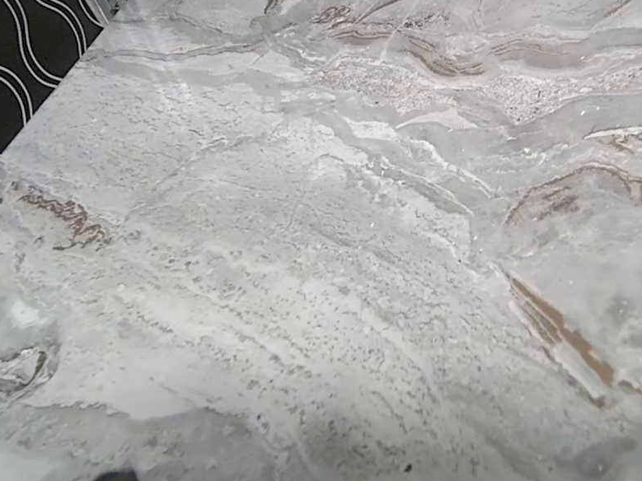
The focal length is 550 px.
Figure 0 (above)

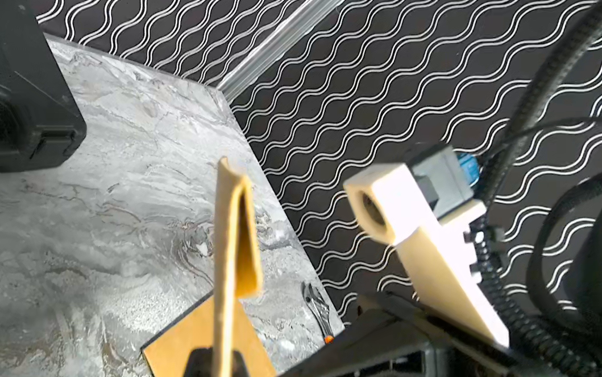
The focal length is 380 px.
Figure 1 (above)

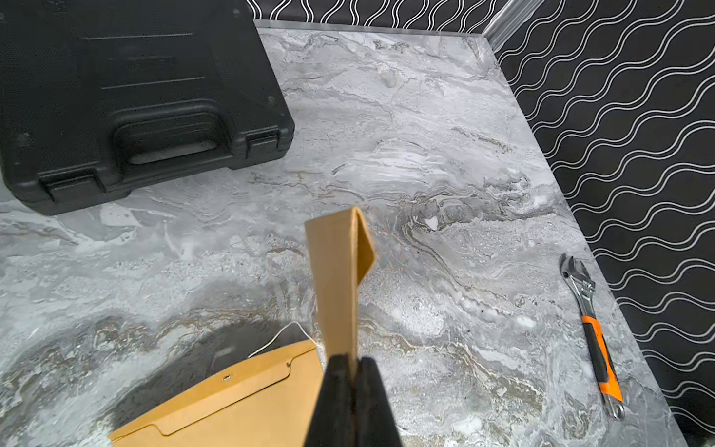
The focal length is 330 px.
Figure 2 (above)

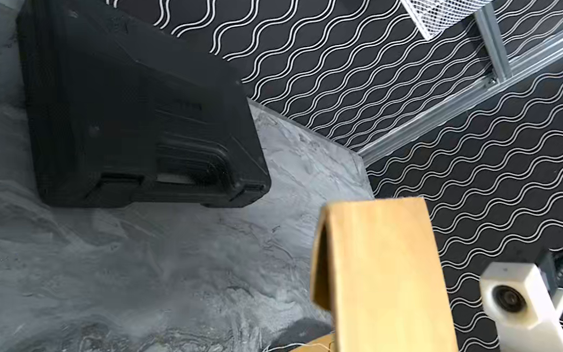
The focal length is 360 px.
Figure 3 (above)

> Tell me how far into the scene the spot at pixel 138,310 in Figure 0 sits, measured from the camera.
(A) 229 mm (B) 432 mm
A
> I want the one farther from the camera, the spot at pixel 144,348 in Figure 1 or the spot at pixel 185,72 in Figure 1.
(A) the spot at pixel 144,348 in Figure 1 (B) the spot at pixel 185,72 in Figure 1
B
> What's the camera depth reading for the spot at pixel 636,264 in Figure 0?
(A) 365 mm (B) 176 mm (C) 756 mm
B
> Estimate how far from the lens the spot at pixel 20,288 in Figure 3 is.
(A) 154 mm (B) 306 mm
B
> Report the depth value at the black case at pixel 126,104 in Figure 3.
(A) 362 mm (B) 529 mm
A
